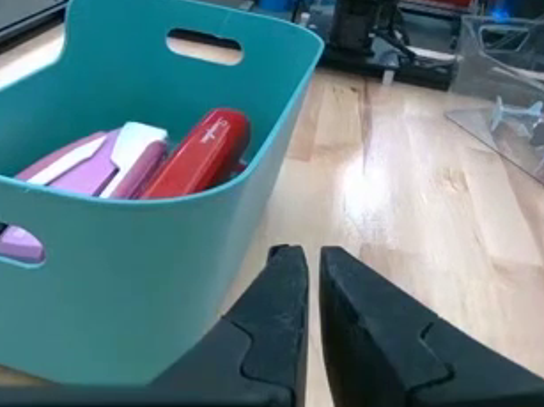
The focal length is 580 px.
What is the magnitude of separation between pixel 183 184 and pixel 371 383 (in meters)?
0.26

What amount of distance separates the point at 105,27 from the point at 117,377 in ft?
0.88

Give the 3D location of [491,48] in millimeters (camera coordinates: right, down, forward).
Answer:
(250, -177, 647)

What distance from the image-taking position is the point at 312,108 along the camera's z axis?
595mm

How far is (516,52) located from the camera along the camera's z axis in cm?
65.7

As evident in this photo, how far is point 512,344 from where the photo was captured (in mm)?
336

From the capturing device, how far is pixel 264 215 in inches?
16.07

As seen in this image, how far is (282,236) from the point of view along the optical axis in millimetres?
390

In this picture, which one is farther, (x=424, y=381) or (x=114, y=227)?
(x=114, y=227)

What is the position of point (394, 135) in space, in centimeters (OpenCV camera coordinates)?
(12.2, -6.8, 57.1)

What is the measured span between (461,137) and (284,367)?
1.880 feet

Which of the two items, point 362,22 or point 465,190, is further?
point 362,22

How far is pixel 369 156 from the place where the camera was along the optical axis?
20.39 inches

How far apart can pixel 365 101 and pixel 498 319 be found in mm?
339

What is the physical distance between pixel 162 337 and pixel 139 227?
6.7 cm

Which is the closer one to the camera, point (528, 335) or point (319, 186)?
point (528, 335)

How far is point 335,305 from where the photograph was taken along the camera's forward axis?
89 mm

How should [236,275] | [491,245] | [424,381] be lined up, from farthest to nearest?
[491,245], [236,275], [424,381]

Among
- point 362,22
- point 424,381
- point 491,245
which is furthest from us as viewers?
point 362,22

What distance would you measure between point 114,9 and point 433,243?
0.940 ft

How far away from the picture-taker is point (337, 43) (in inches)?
27.89

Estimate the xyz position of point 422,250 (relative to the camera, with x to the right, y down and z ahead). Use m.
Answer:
(0.105, 0.032, 0.404)

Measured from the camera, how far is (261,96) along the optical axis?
1.397 ft
